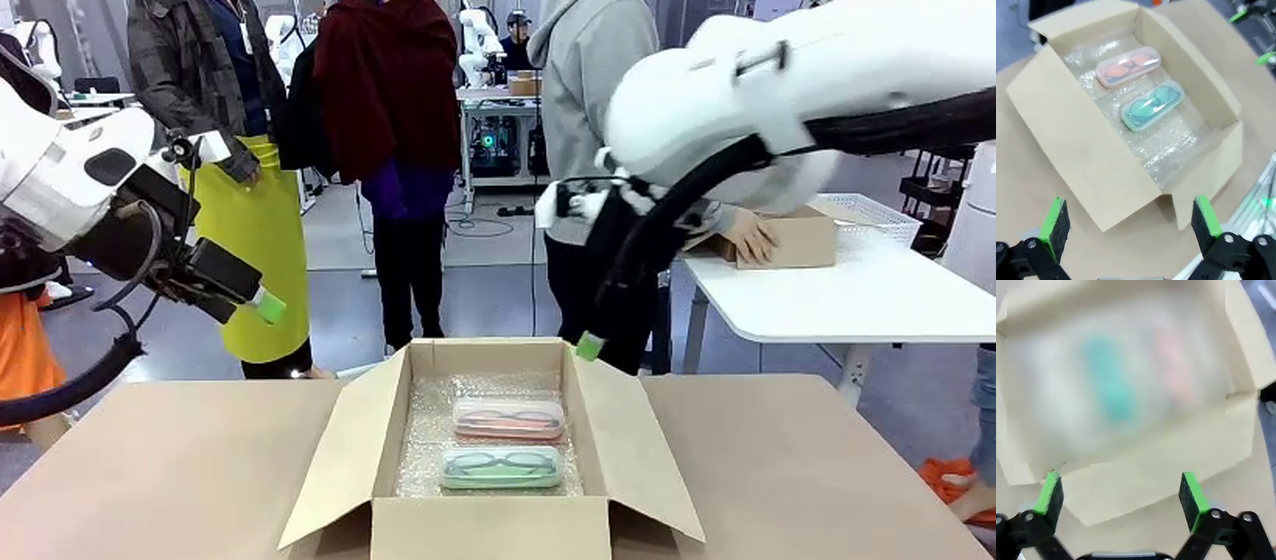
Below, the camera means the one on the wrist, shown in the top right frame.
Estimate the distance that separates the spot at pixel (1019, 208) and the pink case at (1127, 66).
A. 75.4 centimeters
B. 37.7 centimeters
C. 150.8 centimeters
B. 37.7 centimeters
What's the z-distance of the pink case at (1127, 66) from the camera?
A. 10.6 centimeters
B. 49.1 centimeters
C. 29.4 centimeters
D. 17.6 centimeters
B. 49.1 centimeters
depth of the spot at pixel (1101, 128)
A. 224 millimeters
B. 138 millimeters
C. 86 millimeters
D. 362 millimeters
D. 362 millimeters
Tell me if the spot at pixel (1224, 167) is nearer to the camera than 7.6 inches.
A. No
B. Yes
A. No
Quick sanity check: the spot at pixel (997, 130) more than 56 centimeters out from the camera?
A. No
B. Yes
A. No
